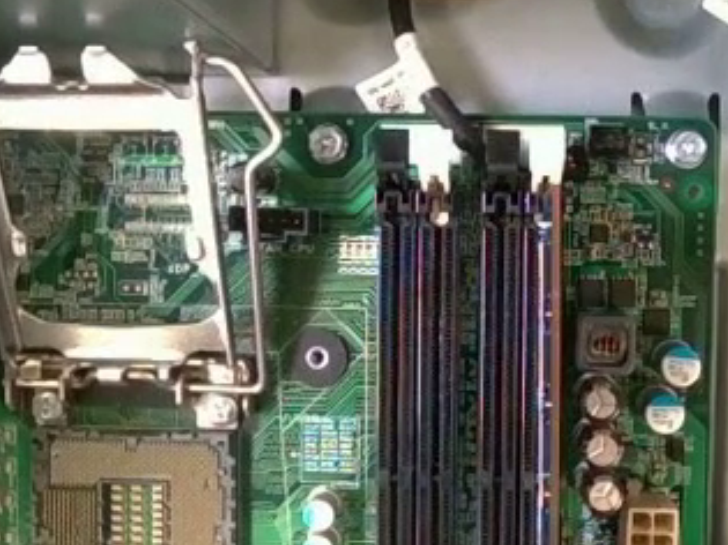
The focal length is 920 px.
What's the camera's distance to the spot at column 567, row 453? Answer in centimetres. 17.7cm
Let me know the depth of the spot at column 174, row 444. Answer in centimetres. 19.2cm
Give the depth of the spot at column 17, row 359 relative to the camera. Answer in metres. 0.193m
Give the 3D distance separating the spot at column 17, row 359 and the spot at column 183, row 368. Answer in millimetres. 34mm
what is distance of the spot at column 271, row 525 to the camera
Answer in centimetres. 19.2cm
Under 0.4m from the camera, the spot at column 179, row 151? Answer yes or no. yes
